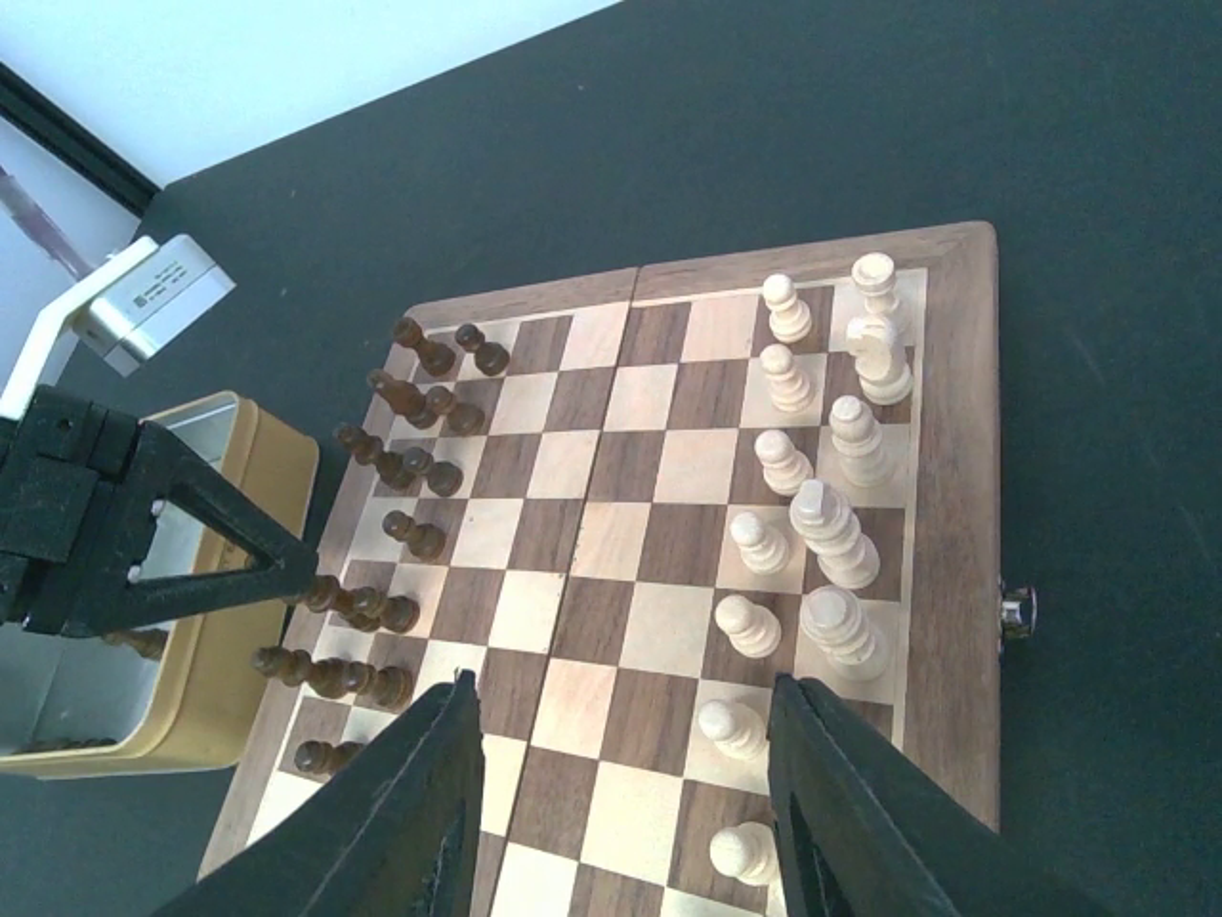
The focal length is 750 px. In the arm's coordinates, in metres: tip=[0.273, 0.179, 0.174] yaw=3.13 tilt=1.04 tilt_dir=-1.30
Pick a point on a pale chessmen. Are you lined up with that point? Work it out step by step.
Pale chessmen: pixel (825, 520)
Spot straight below the gripper: (856, 821)
Offset right in the picture ~ 0.014 m, ignoring height (the point only appears left of the landing spot because of the viewpoint)
Offset up in the picture ~ 0.065 m
Picture right, in the arm's axes = (cos(yaw), sin(yaw)) = (cos(3.13), sin(3.13)) = (-1.000, 0.012)
Picture up, in the arm's axes = (-sin(yaw), cos(yaw)) = (-0.012, -1.000)
Move = offset right * picture right + offset up * picture up = 0.014 * (-1.000, 0.012) + 0.065 * (-0.012, -1.000) = (-0.015, -0.065) m
New position = tip + move = (0.273, 0.179) + (-0.015, -0.065) = (0.258, 0.114) m
Distance to move = sqrt((-0.015)**2 + (-0.065)**2) = 0.067 m
Lined up (within 0.02 m)? 0.067 >= 0.02, so no
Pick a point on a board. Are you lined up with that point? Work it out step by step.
Board: pixel (579, 577)
Spot straight below the gripper: (856, 821)
Offset right in the picture ~ -0.084 m
Offset up in the picture ~ 0.083 m
Picture right, in the arm's axes = (cos(yaw), sin(yaw)) = (cos(3.13), sin(3.13)) = (-1.000, 0.012)
Picture up, in the arm's axes = (-sin(yaw), cos(yaw)) = (-0.012, -1.000)
Move = offset right * picture right + offset up * picture up = -0.084 * (-1.000, 0.012) + 0.083 * (-0.012, -1.000) = (0.083, -0.084) m
New position = tip + move = (0.273, 0.179) + (0.083, -0.084) = (0.356, 0.095) m
Distance to move = sqrt(0.083**2 + (-0.084)**2) = 0.118 m
Lined up (within 0.02 m)? 0.118 >= 0.02, so no
